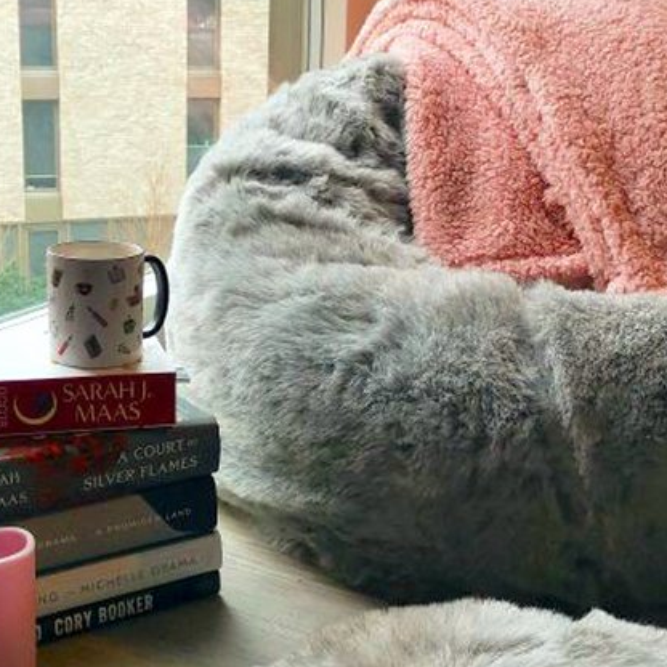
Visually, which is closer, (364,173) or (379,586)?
(379,586)

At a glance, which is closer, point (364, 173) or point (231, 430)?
point (231, 430)

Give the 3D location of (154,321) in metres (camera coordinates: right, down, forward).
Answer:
(-0.17, -0.01, 1.13)

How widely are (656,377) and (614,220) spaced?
423mm

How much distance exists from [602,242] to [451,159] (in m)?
0.20

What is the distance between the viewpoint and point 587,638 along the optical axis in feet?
2.61

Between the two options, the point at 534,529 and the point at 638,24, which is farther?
the point at 638,24

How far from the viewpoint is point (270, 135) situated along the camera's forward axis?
1.35 m

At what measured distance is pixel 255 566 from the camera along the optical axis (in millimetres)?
1133

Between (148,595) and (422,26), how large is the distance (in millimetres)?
834

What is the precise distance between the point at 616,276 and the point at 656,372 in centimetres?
39

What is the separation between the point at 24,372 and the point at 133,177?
0.81 metres

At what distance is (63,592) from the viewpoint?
99 cm

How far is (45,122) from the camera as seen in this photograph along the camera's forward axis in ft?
5.24

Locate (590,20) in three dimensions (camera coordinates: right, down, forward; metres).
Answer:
(0.31, -0.38, 1.47)

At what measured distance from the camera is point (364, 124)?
1.41 meters

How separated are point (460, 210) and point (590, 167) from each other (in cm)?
15

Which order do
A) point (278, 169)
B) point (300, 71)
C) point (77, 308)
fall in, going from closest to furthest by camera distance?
point (77, 308)
point (278, 169)
point (300, 71)

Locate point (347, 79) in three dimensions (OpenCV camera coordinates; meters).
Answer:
(0.02, -0.30, 1.45)

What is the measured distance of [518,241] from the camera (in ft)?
4.52

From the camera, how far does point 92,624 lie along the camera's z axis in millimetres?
1014

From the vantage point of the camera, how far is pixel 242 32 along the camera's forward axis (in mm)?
1902

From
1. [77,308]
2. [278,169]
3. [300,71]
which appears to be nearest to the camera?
[77,308]
